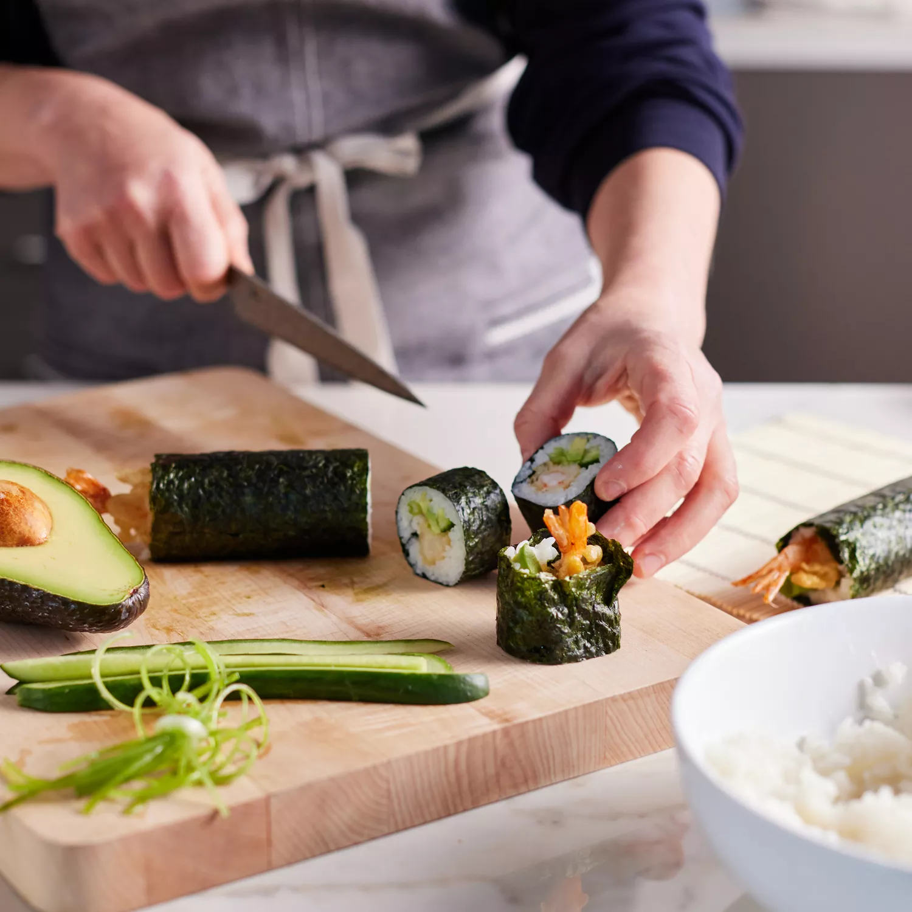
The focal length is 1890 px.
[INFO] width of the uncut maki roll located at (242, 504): 46 mm
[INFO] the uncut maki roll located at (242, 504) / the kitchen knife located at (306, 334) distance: 142 mm
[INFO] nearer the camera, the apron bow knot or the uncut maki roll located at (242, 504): the uncut maki roll
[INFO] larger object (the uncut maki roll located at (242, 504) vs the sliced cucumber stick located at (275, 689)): the sliced cucumber stick
